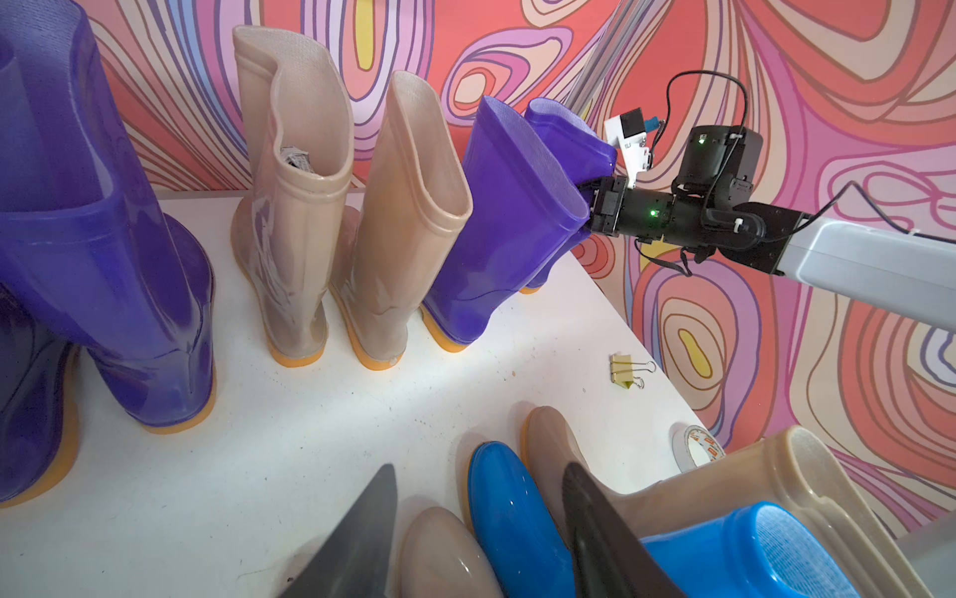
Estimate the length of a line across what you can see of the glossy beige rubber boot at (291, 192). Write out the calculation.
Physical size: about 28.8 cm
Edges: (290, 367), (293, 33)
Apparent size = sqrt((293 - 290)^2 + (367 - 33)^2) = 334 px
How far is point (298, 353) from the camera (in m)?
0.35
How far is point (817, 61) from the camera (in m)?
0.46
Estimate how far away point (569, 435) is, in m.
0.43
